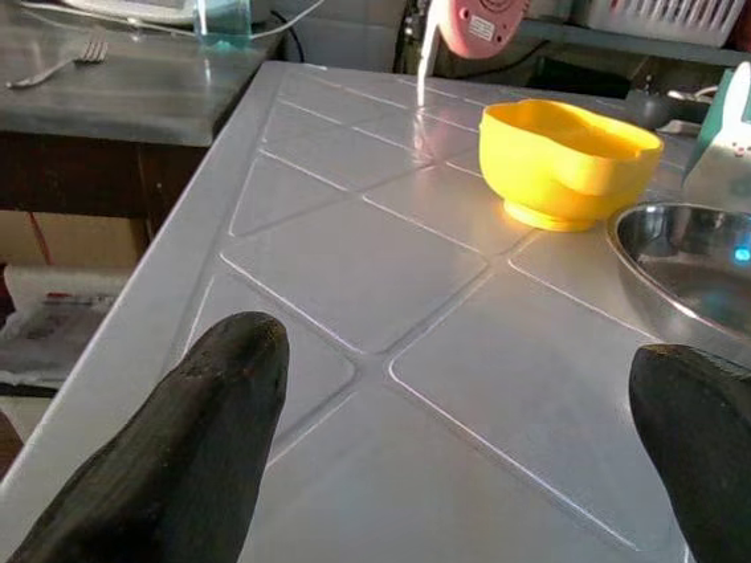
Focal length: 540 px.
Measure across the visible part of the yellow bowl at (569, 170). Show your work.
True size ≈ 9.5 cm
Edges: (480, 142), (640, 193)
Size in the image = √((640 - 480)² + (193 - 142)²) = 168 px
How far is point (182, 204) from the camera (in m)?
0.287
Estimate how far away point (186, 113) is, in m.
0.440
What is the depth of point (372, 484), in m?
0.149
